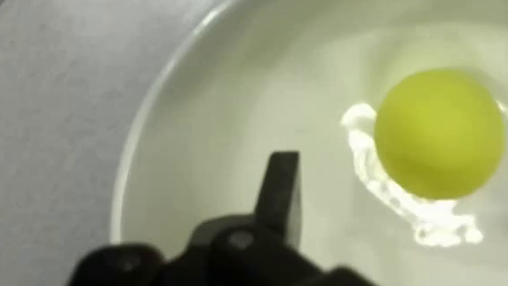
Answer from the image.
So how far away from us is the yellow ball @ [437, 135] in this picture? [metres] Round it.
~0.19 m.

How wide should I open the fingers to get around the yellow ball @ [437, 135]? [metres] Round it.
~0.04 m.

